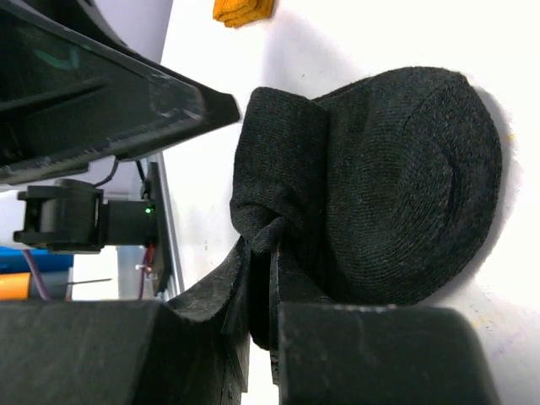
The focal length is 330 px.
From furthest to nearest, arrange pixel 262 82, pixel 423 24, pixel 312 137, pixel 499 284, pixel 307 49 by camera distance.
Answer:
pixel 262 82
pixel 307 49
pixel 312 137
pixel 423 24
pixel 499 284

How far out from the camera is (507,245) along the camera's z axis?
87 millimetres

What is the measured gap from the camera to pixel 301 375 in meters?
0.029

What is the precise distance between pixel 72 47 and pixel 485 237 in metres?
0.150

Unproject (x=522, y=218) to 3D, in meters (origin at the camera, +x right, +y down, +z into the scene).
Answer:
(0.063, 0.005, 0.084)

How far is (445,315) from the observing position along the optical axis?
0.033 metres

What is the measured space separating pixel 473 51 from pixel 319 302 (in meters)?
0.086

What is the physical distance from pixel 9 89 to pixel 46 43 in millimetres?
23

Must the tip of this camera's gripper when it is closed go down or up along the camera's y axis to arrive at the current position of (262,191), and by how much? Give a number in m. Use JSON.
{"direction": "up", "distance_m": 0.022}

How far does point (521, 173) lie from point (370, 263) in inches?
1.94

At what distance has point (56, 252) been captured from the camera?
0.384 metres

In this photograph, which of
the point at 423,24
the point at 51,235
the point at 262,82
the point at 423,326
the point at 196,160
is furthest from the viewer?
the point at 51,235

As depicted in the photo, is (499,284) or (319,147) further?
(319,147)

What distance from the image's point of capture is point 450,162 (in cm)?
9.3

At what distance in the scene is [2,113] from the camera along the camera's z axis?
11.9cm

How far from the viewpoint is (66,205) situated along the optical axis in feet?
1.247

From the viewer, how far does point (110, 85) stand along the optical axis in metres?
0.121

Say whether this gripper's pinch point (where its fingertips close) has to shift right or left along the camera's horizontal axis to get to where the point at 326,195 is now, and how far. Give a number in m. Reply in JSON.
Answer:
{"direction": "right", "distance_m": 0.026}

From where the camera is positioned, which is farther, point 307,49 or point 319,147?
point 307,49

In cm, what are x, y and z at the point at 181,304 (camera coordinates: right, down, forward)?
(-2.1, 2.3, 7.3)

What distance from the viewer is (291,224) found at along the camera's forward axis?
128 mm

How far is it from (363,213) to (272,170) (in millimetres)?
39

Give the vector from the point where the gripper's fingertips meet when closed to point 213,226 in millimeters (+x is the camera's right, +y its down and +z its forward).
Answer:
(-48, 3, 133)

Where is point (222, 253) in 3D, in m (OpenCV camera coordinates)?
(-0.043, 0.042, 0.264)

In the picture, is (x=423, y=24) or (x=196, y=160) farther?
(x=196, y=160)

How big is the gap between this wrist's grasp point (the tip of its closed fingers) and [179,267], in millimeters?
252

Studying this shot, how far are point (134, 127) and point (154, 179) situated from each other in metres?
0.372
